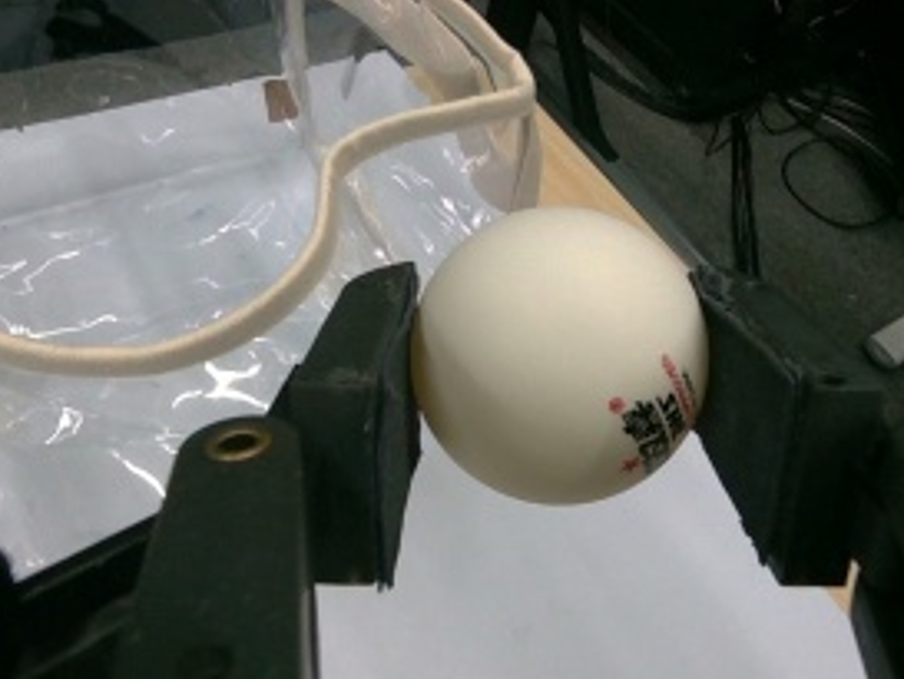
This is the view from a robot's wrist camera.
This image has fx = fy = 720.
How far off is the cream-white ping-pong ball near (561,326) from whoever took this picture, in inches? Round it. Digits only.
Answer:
3
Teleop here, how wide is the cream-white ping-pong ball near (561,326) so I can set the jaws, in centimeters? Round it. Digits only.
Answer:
4
